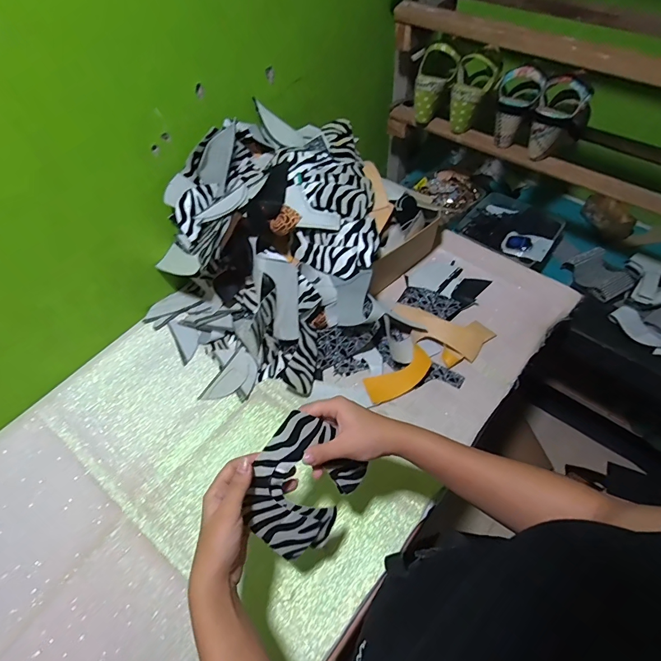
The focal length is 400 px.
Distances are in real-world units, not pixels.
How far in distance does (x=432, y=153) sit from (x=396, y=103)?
347 mm

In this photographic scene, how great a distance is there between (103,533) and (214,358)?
0.990 ft

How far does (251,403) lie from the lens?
66.7cm

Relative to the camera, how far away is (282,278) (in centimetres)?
65.3

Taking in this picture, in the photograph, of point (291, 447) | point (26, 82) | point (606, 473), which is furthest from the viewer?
point (606, 473)

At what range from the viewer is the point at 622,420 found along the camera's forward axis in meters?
1.15

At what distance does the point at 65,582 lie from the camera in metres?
0.54

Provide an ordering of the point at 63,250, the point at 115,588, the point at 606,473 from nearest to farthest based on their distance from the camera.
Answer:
the point at 115,588 < the point at 63,250 < the point at 606,473

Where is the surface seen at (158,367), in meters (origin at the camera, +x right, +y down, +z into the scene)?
(-0.305, 0.065, 0.710)

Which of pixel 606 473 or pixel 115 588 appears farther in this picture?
pixel 606 473

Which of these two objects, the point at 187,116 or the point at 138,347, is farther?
the point at 138,347

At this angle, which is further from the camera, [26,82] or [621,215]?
[621,215]

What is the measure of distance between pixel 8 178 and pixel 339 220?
44.9 centimetres

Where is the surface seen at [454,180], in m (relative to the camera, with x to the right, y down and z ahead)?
(0.329, -0.399, 1.063)

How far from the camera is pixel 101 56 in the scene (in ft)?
1.67

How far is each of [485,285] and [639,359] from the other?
1.174 ft

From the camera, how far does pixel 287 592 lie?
0.52m

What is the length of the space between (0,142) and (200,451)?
485mm

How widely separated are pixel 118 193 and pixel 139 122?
0.356 ft

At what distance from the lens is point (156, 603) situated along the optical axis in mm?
522

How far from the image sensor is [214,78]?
633 mm

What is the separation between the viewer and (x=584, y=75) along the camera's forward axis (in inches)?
27.50

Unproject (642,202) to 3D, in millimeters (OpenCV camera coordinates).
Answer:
(589, -241, 752)
